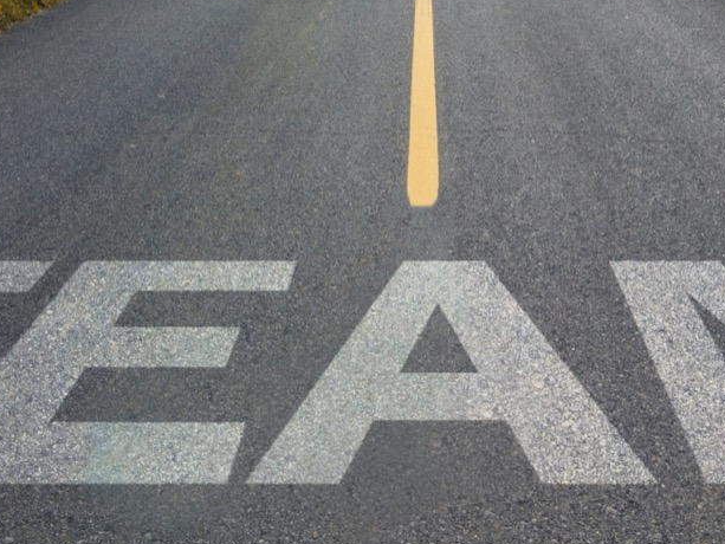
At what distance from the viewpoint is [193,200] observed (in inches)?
223

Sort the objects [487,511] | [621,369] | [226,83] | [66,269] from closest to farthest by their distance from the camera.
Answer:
[487,511] → [621,369] → [66,269] → [226,83]

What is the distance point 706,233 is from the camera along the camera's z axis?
503 centimetres

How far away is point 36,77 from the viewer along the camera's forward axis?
830 cm

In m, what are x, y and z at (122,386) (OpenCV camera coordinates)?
(-0.76, 0.36, 3.83)

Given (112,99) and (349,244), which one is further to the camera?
(112,99)

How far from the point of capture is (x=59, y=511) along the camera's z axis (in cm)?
319

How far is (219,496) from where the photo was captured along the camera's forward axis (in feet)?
10.5

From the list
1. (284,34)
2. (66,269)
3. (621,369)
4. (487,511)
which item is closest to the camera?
(487,511)

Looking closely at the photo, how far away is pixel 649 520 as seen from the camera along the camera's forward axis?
3.02 m

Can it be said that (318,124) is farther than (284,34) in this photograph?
No

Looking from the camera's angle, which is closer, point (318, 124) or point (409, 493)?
point (409, 493)

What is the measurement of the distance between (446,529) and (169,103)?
16.3 ft

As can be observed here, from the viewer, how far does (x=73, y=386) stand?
3.84 metres

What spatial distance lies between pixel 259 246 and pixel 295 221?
0.35 m

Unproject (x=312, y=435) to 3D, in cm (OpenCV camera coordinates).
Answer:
(-14, 47, 348)

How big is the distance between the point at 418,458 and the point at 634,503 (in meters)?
0.62

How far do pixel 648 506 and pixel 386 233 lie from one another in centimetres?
229

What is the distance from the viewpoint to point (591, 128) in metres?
6.75

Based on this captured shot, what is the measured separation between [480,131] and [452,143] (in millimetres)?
312

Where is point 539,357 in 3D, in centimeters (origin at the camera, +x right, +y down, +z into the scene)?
(59, 28, 391)

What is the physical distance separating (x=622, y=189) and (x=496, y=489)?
2797mm

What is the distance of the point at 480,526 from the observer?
9.97ft
